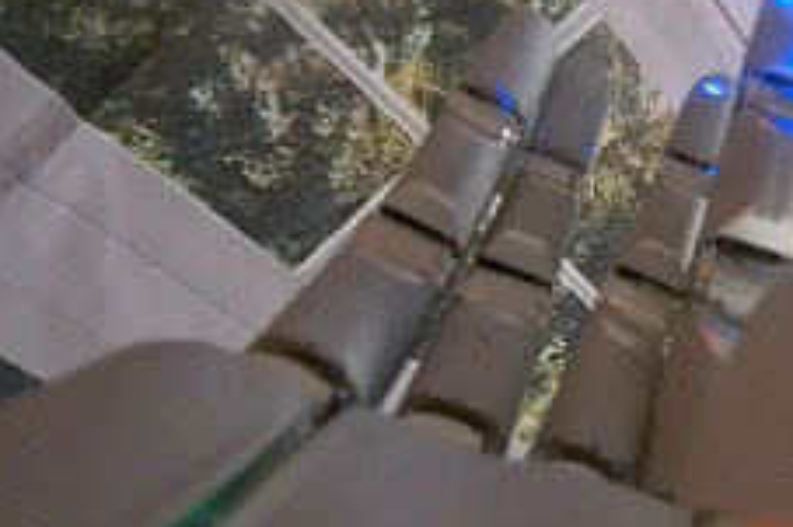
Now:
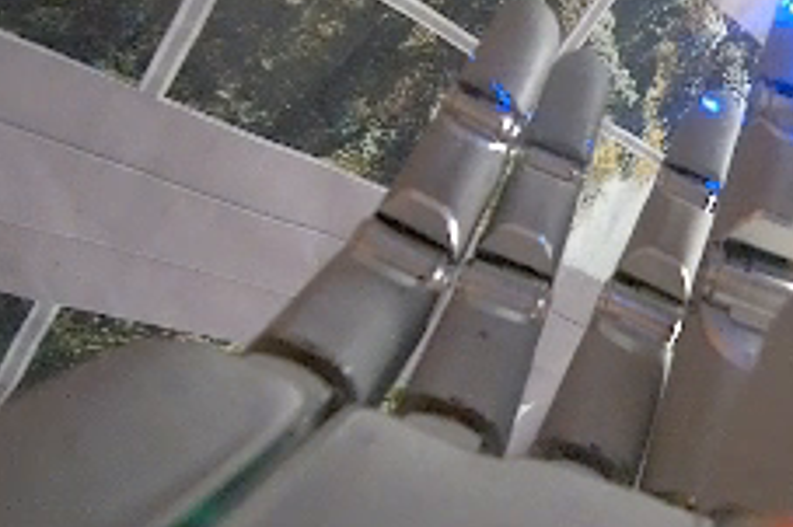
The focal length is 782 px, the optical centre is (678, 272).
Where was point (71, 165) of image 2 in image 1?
[208, 322]
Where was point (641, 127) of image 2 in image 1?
hidden
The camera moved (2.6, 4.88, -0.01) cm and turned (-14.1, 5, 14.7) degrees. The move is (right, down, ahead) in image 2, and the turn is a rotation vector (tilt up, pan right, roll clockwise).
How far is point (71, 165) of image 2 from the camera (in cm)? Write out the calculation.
In image 1: (208, 322)
Lens distortion: small, but non-square pixels can throw off triangulation
Depth by eye ≈ 44.3 cm
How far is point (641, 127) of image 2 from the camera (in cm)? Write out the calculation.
In image 1: hidden, so can't triangulate
Depth by eye ≈ 59.7 cm
